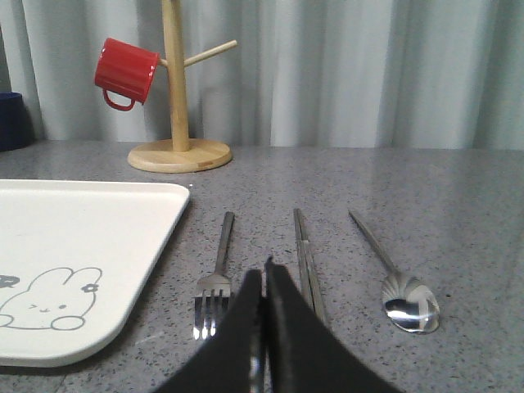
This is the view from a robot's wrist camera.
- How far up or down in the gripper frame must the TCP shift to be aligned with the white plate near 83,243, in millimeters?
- 99 mm down.
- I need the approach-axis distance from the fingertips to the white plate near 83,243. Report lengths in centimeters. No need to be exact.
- ~21 cm.
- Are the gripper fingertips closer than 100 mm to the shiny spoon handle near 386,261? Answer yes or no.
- No.
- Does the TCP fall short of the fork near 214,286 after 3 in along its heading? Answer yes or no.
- Yes.
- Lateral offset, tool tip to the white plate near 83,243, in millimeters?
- 158 mm left.
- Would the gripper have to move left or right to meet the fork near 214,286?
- Left.
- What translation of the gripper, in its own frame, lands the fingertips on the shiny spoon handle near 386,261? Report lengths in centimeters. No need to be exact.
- 10 cm right / 10 cm down / 19 cm forward.
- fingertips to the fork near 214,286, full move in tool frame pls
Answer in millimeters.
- 37 mm left / 98 mm down / 148 mm forward.
